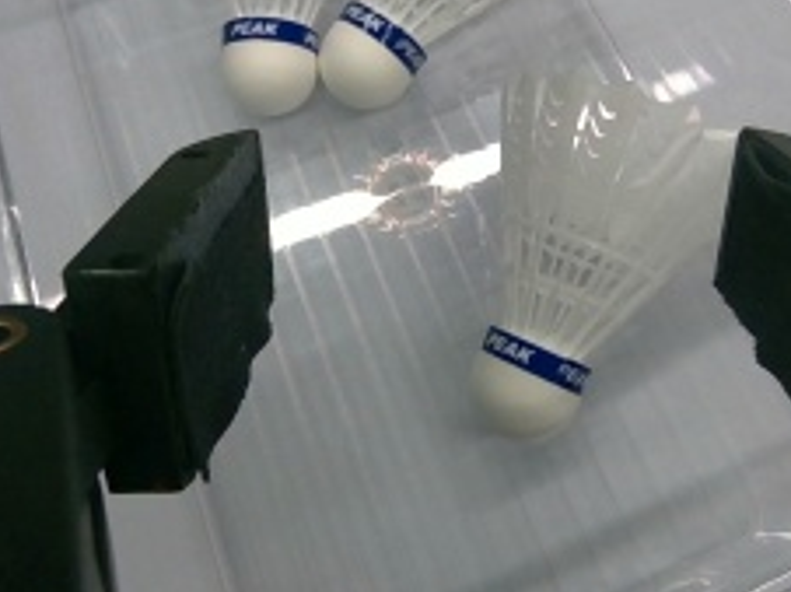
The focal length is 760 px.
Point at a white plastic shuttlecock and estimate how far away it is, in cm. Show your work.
Position in the image: (607, 169)
Edges: (584, 391), (619, 84)
Apparent size = sqrt((619 - 584)^2 + (391 - 84)^2) = 309 px
True size: about 6.7 cm
Depth = focal length * true size / apparent size = 760 * 6.7 / 309 = 16.5 cm
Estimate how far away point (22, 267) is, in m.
0.201
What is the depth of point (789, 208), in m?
0.092
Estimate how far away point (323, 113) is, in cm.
22.0
